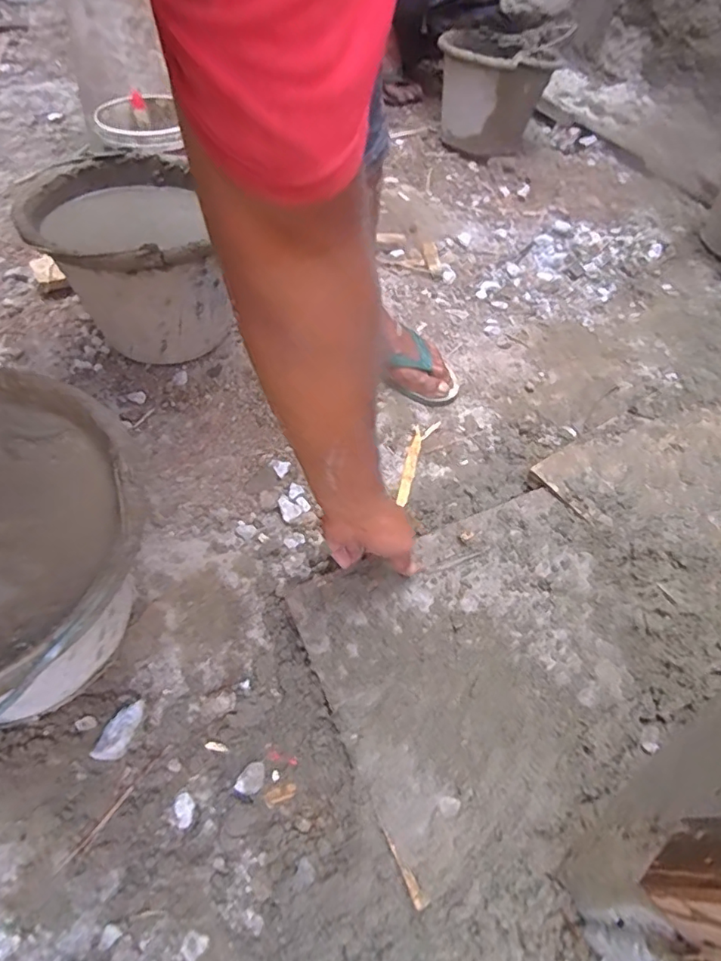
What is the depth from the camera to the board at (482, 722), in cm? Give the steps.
Edge pixels: (422, 539), (548, 842)
True size across the line of sight ≈ 34.1 cm
Size in the image = √((548 − 422)² + (842 − 539)²) = 328 px
Focal length ≈ 520 px
Depth = focal length × true size / size in the image = 520 × 34.1 / 328 = 54.1 cm
